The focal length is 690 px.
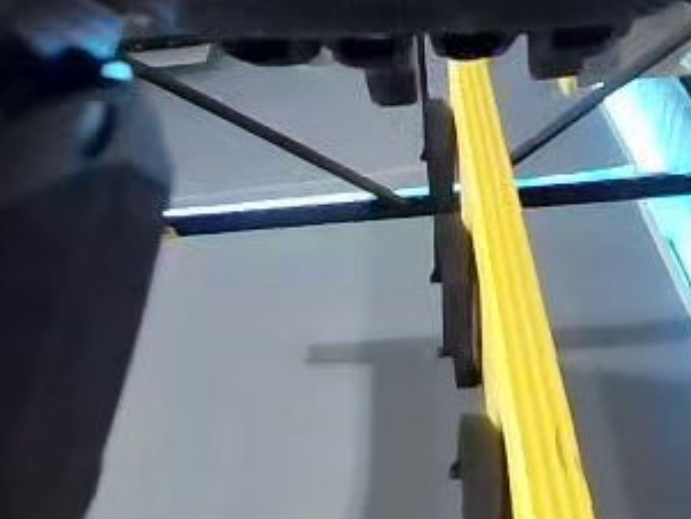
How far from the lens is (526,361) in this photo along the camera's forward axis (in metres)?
0.596

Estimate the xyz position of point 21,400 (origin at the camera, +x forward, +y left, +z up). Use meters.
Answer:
(0.063, 0.028, -0.012)

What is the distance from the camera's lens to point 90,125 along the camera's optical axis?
64 mm

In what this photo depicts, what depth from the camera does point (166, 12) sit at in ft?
0.240

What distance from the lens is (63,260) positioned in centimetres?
6.3

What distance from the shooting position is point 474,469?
0.663 m

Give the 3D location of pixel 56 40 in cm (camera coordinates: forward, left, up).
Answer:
(6.3, 2.7, 2.0)

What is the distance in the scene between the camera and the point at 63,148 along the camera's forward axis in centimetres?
6.0

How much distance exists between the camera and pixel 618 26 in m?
0.073

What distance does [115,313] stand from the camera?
0.241 feet

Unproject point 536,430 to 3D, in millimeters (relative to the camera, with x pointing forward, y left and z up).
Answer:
(557, -152, -136)

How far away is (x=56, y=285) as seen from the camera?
0.206ft
